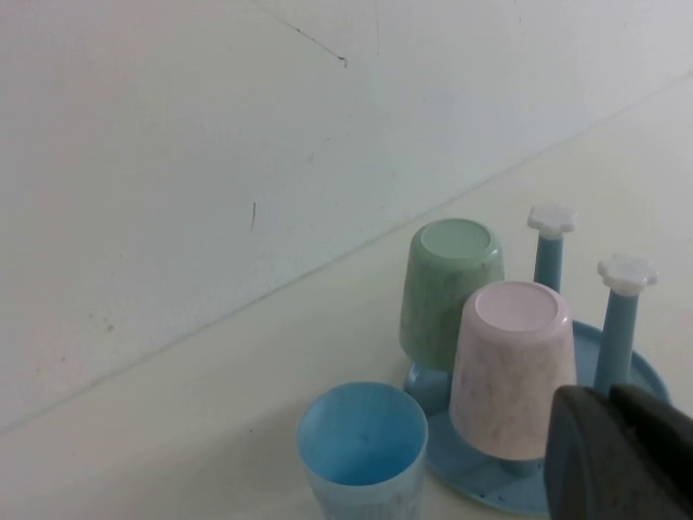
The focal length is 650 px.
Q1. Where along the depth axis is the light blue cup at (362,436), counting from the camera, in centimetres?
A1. About 44.2 centimetres.

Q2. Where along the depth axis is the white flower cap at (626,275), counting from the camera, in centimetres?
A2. About 38.8 centimetres.

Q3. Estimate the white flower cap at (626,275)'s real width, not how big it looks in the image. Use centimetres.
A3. About 3.0 centimetres.

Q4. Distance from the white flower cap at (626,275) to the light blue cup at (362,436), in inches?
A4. About 7.7 inches.

